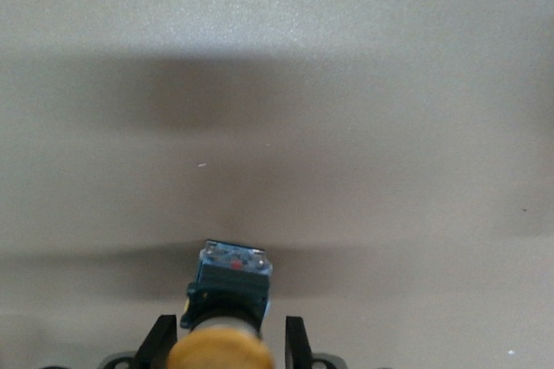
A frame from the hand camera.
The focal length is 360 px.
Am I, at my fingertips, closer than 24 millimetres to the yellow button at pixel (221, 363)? No
